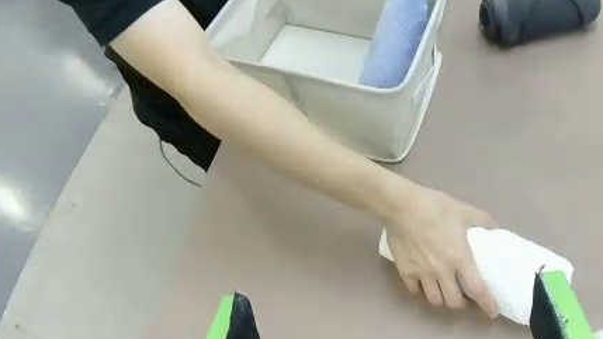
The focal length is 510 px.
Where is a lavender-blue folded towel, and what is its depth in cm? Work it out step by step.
Location: (398, 23)
Endpoints: (382, 13), (425, 31)
Size in pixels = √((425 − 382)² + (31 − 13)²) = 47 px
True size ≈ 5.9 cm
Distance = focal length × true size / size in pixels = 510 × 5.9 / 47 = 64.0 cm
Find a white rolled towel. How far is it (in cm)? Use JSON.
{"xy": [516, 269], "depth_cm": 50.1}
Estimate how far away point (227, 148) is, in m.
0.709
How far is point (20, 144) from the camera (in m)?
1.973
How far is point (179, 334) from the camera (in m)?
0.567
